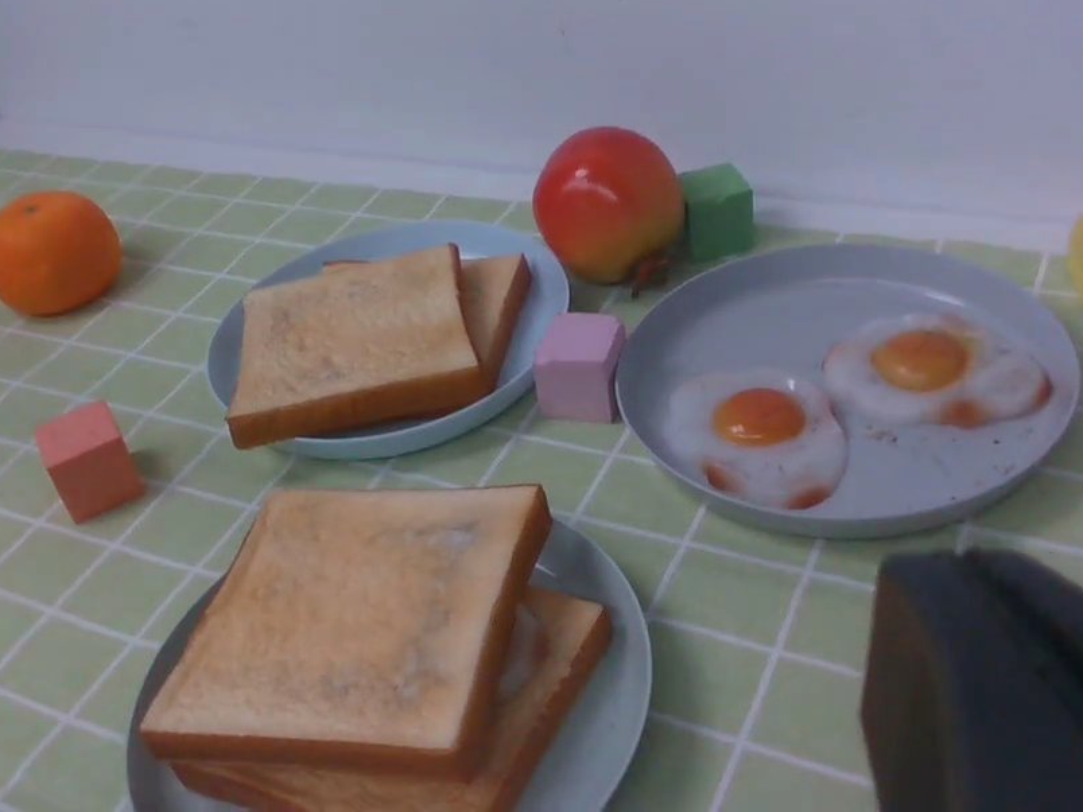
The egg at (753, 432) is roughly 3.1 inches across.
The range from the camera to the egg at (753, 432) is 20.1 inches.
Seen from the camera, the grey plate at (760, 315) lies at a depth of 23.0 inches.
